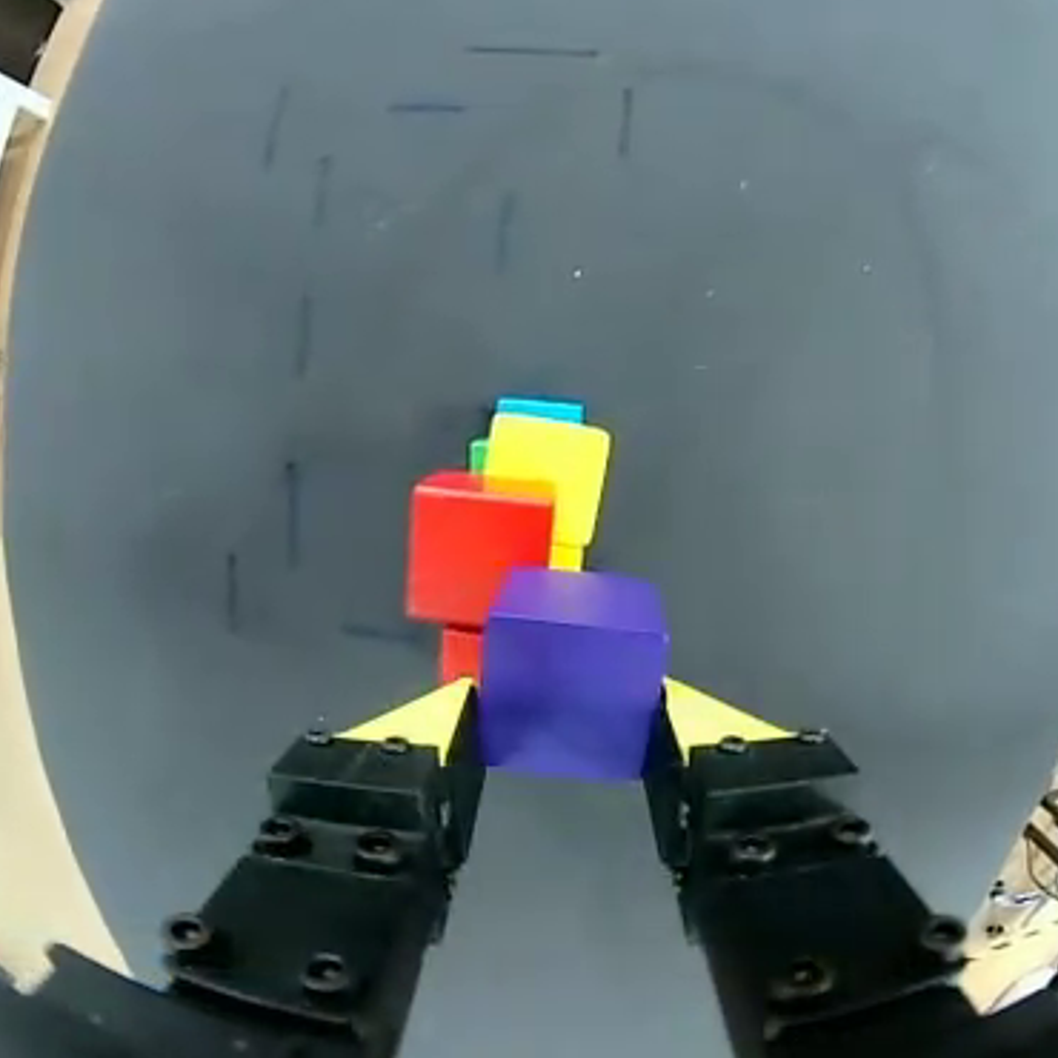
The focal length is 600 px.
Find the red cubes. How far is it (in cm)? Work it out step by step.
Pixel: (481, 547)
Endpoints: (469, 635), (485, 479)
Apparent size = √((485 - 469)² + (635 - 479)²) = 157 px
Actual size ≈ 3.5 cm
Depth = focal length × actual size / apparent size = 600 × 3.5 / 157 = 13.4 cm
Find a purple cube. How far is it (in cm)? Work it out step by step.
Pixel: (570, 661)
Endpoints: (480, 665), (662, 684)
Apparent size = √((662 - 480)² + (684 - 665)²) = 183 px
Actual size ≈ 3.1 cm
Depth = focal length × actual size / apparent size = 600 × 3.1 / 183 = 10.2 cm
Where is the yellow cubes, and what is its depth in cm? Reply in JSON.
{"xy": [556, 470], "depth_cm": 15.4}
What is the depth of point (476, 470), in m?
0.18
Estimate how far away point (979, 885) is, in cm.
26.6
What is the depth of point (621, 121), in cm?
23.0
